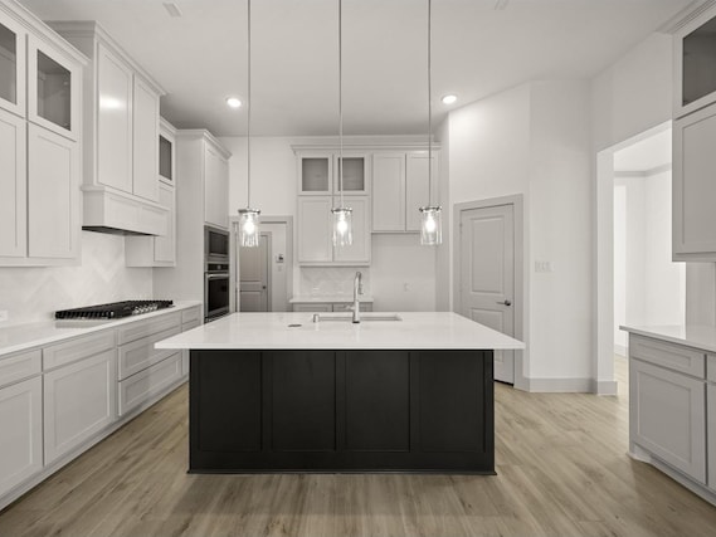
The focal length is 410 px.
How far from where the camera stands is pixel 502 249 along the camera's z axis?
4445 millimetres

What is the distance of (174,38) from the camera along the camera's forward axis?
127 inches

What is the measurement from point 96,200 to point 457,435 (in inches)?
120

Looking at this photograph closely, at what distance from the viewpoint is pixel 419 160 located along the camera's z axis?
5.35m

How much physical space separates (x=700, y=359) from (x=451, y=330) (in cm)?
128

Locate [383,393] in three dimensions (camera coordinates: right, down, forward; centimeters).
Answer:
(15, 77, 255)

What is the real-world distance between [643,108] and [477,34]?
1549 mm

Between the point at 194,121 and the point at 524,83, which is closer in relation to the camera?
the point at 524,83

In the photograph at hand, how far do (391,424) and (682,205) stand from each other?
2297mm

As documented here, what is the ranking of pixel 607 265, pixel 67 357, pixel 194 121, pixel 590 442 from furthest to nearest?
pixel 194 121 > pixel 607 265 > pixel 590 442 > pixel 67 357

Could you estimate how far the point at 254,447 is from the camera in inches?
99.2

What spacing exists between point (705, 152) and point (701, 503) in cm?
198

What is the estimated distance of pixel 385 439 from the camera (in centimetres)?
254

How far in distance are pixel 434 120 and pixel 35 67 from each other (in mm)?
4082

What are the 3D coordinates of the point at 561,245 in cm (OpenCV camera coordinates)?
(204, -23, 422)

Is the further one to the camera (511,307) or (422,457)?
(511,307)

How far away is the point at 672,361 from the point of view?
7.93 ft

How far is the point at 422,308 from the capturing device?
5.66 m

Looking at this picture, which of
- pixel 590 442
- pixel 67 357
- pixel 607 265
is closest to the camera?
pixel 67 357

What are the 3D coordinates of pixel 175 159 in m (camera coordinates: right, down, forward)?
(-2.08, -1.25, 4.63)

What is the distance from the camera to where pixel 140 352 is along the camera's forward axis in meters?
3.41

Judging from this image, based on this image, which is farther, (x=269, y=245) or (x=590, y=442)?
(x=269, y=245)

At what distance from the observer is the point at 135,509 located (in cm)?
217
